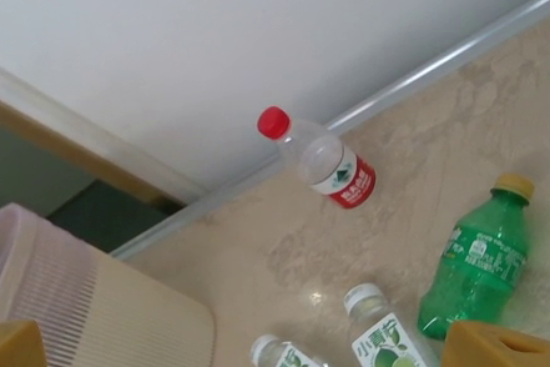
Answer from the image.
<question>For an arm entering from the right edge of the camera's view, which of the green bottle at x=484, y=256 or the red-capped bottle at x=326, y=164 is first in line?</question>
<answer>the green bottle</answer>
<question>Suppose the cap at x=273, y=120 is dragged straight away from the green bottle at x=484, y=256. Which way does it move in the camera's view, right or left?</question>
<answer>left</answer>
<question>If the gripper pulled the red-capped bottle at x=326, y=164 sideways toward itself, which way would the red-capped bottle at x=326, y=164 slide, left or right, from the camera's view?</question>
<answer>left</answer>
